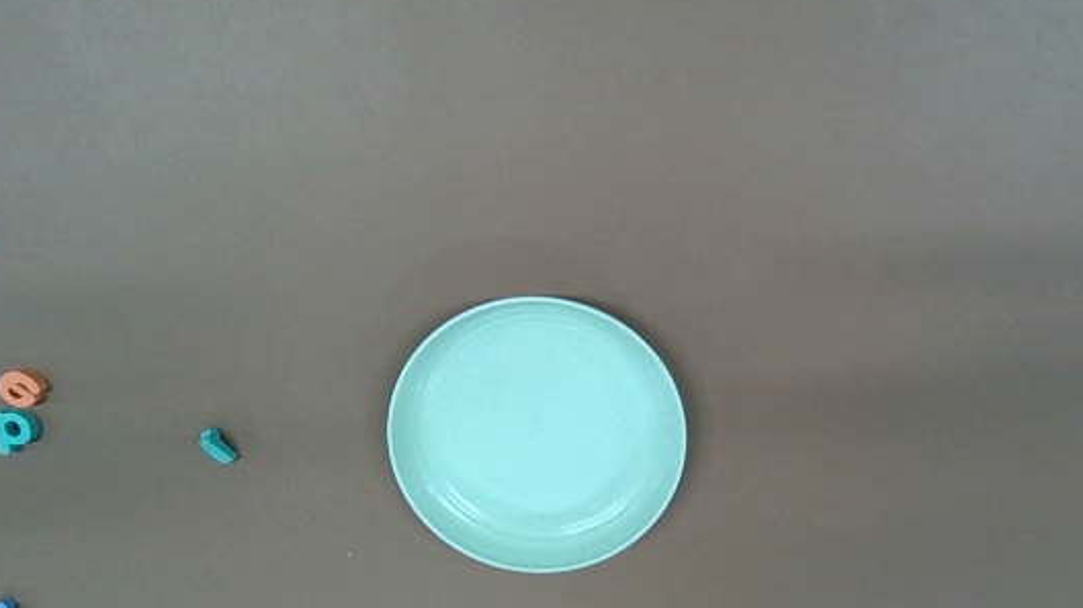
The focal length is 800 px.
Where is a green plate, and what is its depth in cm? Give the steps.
Location: (539, 435)
Endpoints: (387, 435), (686, 435)
Apparent span = 686 - 387 = 299 px
Real span ≈ 19.9 cm
Distance from the camera = focal length · real span / apparent span = 800 · 19.9 / 299 = 53.2 cm
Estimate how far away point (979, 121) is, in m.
0.496
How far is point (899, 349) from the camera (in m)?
0.537
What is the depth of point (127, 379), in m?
0.538
